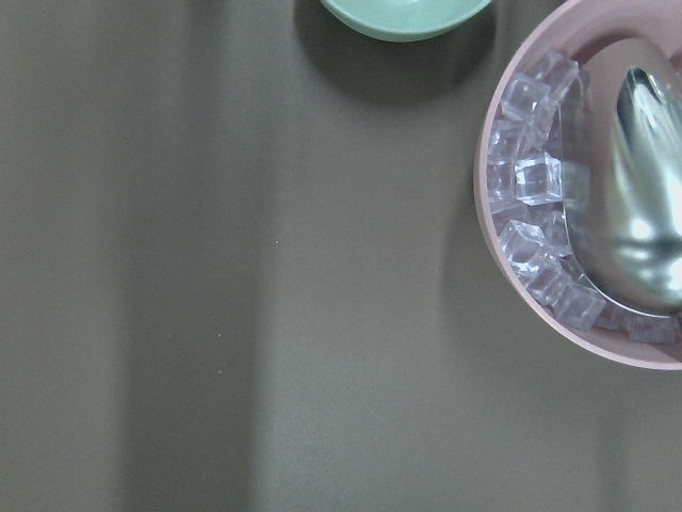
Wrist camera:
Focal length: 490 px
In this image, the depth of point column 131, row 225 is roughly 0.33 metres.
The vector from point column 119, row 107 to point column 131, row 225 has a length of 0.08 metres.
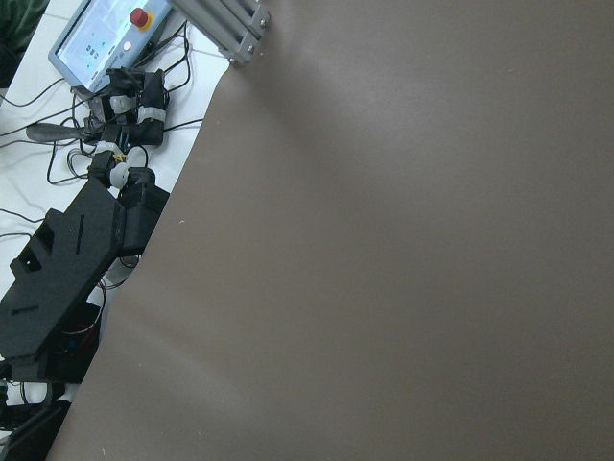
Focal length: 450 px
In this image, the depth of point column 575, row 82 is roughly 0.36 metres.
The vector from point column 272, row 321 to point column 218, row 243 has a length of 0.11 metres.
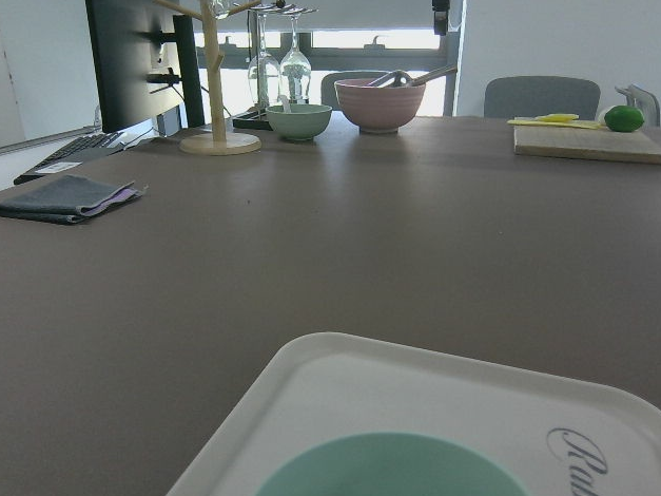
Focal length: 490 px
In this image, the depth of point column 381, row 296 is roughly 0.40 metres.
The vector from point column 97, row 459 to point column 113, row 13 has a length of 0.85 metres.
